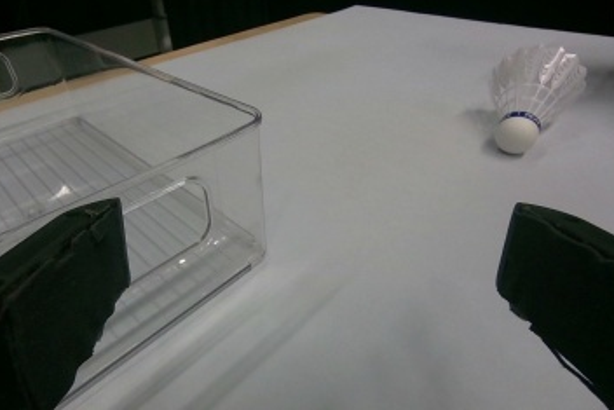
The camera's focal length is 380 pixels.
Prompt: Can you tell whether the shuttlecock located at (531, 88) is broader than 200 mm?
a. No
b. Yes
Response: a

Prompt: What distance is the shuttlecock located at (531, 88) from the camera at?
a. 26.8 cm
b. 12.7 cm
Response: a

